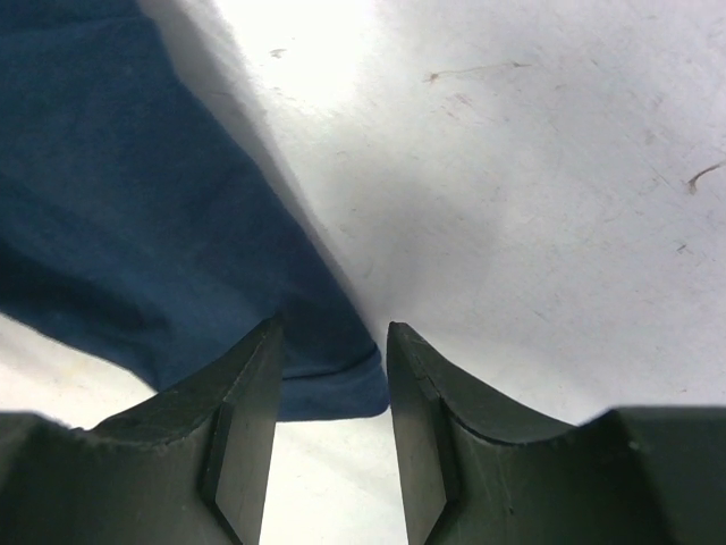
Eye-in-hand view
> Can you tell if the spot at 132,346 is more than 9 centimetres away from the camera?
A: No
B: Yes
B: Yes
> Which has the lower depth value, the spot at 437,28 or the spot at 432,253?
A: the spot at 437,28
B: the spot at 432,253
A: the spot at 437,28
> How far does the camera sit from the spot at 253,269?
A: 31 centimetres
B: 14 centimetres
B: 14 centimetres
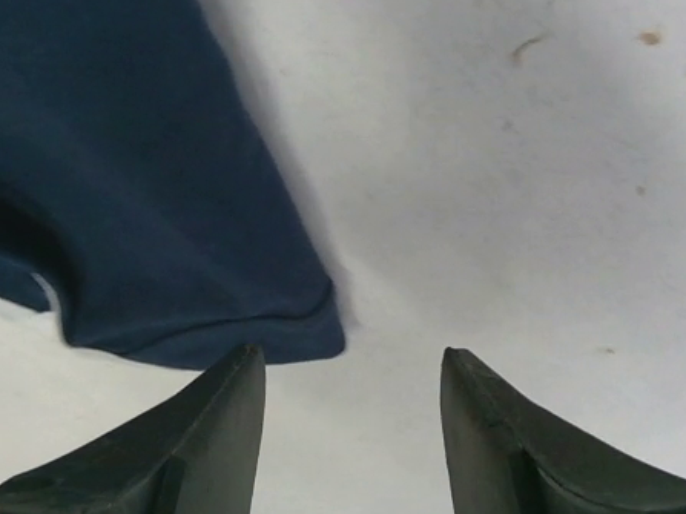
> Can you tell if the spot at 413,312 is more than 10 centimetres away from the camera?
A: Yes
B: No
A: Yes
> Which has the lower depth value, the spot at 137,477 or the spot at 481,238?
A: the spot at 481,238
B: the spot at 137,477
B: the spot at 137,477
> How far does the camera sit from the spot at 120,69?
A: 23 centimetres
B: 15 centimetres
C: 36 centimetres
B: 15 centimetres
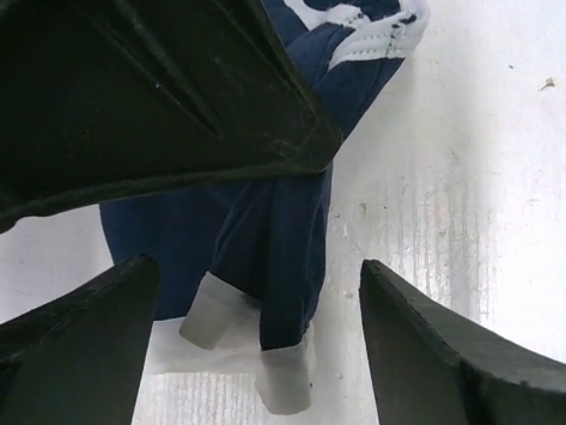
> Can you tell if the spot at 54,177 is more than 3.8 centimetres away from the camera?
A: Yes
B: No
A: Yes
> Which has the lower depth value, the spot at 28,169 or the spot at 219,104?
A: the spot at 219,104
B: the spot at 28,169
B: the spot at 28,169
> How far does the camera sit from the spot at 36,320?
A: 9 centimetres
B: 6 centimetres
A: 9 centimetres
